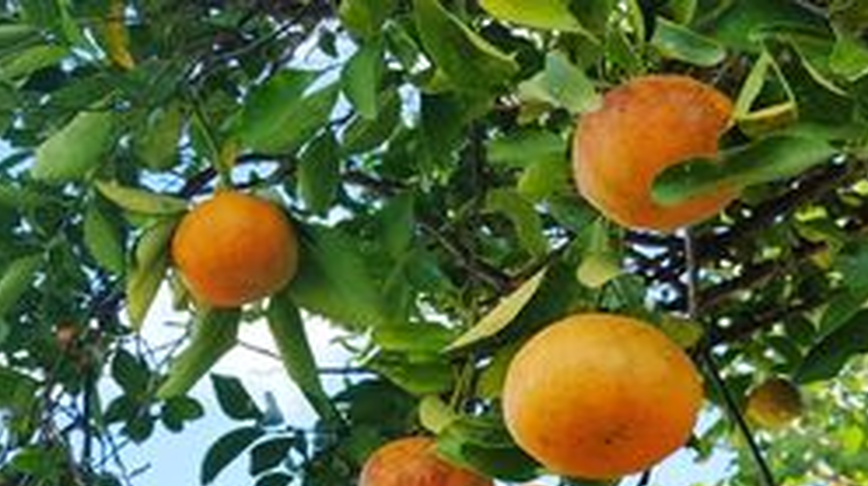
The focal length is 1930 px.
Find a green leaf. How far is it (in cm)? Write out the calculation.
Location: (743, 166)
Edge pixels: (656, 190), (831, 145)
Apparent span = sqrt((831 - 656)^2 + (190 - 145)^2) = 181 px
True span ≈ 6.3 cm
Depth = focal length * true span / apparent span = 1930 * 6.3 / 181 = 67.2 cm
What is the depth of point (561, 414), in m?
0.674
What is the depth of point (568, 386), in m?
0.674
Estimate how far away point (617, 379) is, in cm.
67.4
